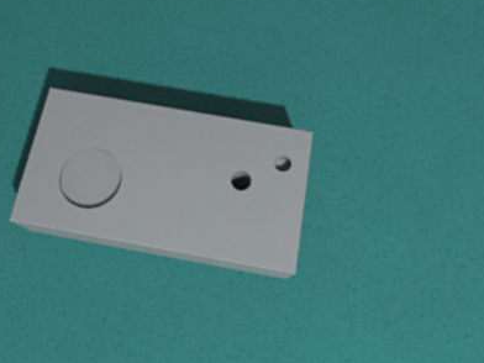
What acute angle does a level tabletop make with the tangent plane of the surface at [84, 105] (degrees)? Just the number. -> 0
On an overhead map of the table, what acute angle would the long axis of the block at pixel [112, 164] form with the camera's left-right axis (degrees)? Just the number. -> 9
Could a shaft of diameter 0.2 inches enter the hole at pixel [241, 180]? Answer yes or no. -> yes
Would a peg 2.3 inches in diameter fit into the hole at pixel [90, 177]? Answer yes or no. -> no
